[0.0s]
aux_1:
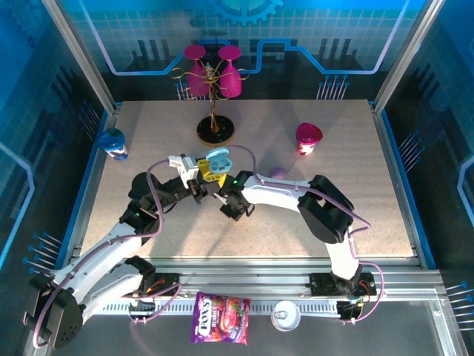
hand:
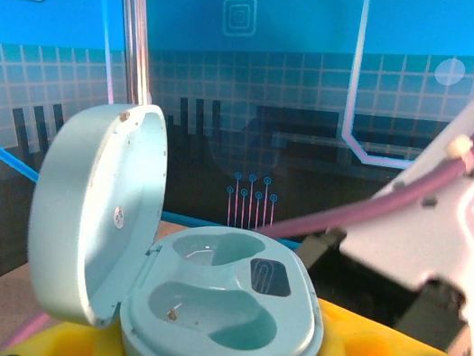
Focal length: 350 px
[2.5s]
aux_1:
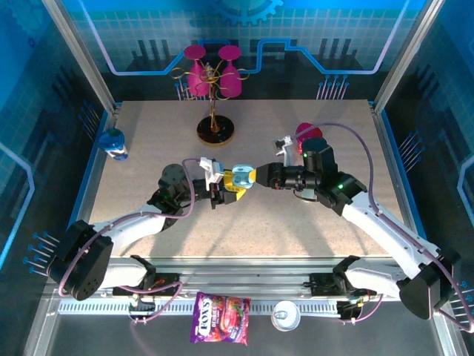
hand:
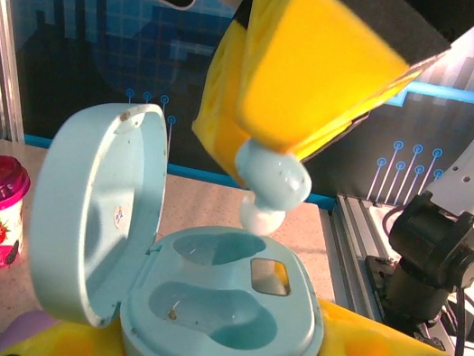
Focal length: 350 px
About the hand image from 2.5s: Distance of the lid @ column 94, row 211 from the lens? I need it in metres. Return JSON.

{"result_m": 0.075}

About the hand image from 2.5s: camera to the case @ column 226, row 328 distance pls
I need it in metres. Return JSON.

{"result_m": 0.068}

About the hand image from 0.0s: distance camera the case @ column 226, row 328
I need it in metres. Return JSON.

{"result_m": 0.068}

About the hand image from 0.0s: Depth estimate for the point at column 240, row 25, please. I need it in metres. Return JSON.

{"result_m": 0.751}

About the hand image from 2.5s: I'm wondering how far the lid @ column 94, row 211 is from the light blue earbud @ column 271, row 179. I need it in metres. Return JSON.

{"result_m": 0.041}

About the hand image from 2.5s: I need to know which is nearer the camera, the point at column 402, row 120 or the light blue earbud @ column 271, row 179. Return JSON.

{"result": "light blue earbud @ column 271, row 179"}

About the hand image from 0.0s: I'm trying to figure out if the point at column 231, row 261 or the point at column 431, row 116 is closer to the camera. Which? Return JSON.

{"result": "point at column 231, row 261"}

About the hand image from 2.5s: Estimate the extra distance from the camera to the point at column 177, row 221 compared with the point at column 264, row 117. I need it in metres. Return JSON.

{"result_m": 0.466}

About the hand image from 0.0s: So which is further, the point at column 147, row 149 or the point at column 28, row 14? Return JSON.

{"result": "point at column 28, row 14"}

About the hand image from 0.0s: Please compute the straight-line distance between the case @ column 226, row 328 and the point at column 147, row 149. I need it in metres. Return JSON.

{"result_m": 0.049}

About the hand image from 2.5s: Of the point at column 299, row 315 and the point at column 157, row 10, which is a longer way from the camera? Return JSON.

{"result": "point at column 157, row 10"}

